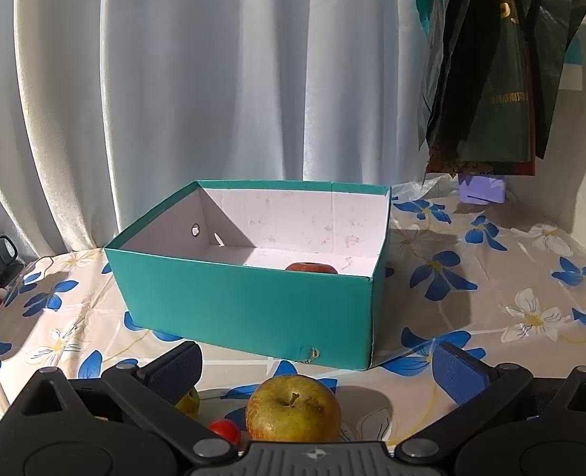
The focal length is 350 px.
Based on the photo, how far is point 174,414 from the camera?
65 mm

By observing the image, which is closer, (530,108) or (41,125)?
(530,108)

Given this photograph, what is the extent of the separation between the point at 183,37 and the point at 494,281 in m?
0.581

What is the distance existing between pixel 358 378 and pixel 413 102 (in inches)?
19.82

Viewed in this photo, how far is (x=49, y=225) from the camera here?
0.564 m

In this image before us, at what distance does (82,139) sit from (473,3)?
0.595 meters

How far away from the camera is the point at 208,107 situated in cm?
54.7

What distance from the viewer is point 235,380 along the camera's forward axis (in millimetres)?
318

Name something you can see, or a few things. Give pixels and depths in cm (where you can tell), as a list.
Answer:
- red-green apple (292, 408): 22.3 cm
- teal box (245, 306): 31.2 cm
- red apple (310, 267)

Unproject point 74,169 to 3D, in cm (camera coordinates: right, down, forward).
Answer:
(-37.2, -12.0, 50.9)

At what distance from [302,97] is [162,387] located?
56.4 centimetres

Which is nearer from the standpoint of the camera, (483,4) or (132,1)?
(483,4)

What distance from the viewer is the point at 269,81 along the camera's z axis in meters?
0.543

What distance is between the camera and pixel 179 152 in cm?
56.5

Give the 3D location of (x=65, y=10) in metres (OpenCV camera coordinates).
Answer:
(-0.369, -0.368, 0.387)

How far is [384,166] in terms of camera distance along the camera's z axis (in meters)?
0.658

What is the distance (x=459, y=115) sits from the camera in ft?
1.368

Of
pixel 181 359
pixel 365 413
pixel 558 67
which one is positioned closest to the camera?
pixel 181 359
